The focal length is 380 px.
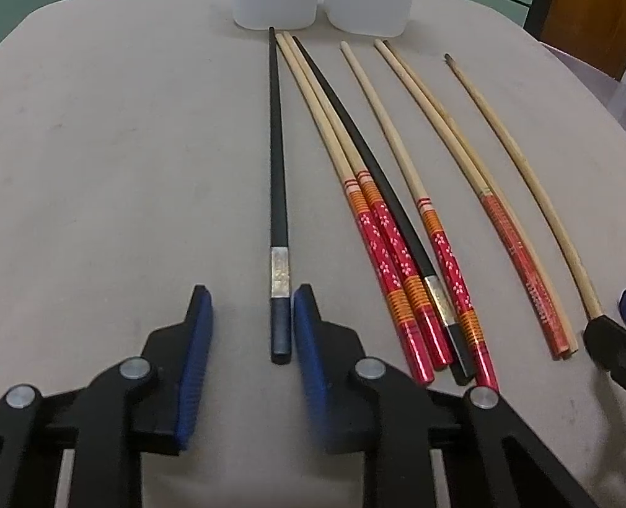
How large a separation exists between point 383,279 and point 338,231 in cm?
2.7

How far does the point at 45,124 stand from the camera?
17.1cm

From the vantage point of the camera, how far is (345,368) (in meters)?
0.088

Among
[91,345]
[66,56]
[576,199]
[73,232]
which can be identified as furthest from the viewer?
[66,56]

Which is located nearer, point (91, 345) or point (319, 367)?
point (319, 367)

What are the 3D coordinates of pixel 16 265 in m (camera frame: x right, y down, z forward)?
(-0.120, 0.009, 0.122)

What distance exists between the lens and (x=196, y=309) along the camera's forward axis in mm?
108

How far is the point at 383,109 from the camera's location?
0.196 meters

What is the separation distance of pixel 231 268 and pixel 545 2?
1.794 metres

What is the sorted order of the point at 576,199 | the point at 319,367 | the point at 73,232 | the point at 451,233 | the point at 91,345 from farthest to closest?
1. the point at 576,199
2. the point at 451,233
3. the point at 73,232
4. the point at 91,345
5. the point at 319,367

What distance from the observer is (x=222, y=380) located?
4.45 inches

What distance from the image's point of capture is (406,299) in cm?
13.3

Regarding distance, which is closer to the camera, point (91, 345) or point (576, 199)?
point (91, 345)

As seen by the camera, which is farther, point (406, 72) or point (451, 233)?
point (406, 72)

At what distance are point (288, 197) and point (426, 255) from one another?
6.1 cm

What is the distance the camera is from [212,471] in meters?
0.097

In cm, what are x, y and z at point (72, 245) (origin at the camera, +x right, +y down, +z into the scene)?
(-9.6, -0.1, 13.1)

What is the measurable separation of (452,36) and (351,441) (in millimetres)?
333

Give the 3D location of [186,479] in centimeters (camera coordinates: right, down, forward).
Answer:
(-3.4, 6.8, 9.4)

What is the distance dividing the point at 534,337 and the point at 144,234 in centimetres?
16.1

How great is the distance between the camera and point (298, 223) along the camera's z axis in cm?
15.0

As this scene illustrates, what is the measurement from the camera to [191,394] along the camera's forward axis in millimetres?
81

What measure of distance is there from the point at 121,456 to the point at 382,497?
0.146 feet
